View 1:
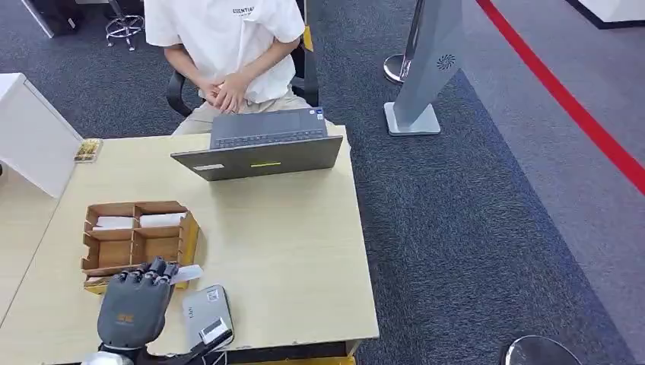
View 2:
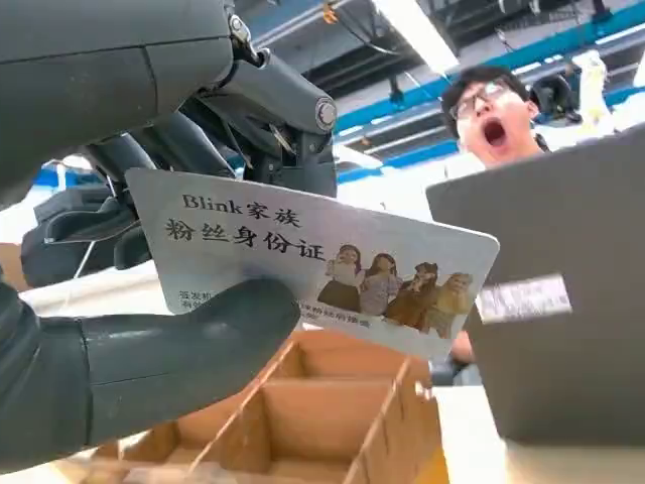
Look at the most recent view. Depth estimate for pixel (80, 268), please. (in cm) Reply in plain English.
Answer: It's 69.7 cm away.
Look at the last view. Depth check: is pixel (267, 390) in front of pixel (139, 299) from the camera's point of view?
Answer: Yes
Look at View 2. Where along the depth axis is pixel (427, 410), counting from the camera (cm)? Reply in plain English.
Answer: About 27.6 cm from the camera.
